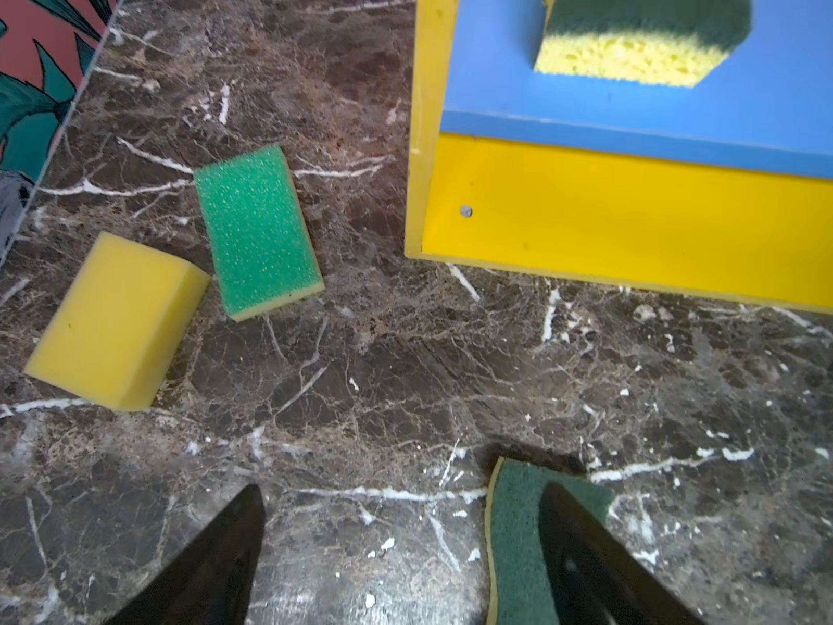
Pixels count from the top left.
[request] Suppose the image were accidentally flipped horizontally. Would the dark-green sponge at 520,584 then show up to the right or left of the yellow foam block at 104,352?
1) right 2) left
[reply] 2)
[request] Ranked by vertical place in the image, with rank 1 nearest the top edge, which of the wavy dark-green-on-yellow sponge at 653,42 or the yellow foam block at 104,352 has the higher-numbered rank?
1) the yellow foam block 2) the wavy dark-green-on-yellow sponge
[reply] 1)
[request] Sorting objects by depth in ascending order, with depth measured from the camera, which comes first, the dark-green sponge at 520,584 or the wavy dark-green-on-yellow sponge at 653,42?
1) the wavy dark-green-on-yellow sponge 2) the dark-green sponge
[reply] 1)
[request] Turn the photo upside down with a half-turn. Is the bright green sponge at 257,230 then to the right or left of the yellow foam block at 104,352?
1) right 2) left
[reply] 2)
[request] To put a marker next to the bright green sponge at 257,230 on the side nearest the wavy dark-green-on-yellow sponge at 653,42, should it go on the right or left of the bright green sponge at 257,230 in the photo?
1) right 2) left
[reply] 1)
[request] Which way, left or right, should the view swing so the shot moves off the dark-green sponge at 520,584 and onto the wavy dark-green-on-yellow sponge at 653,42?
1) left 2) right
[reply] 2)
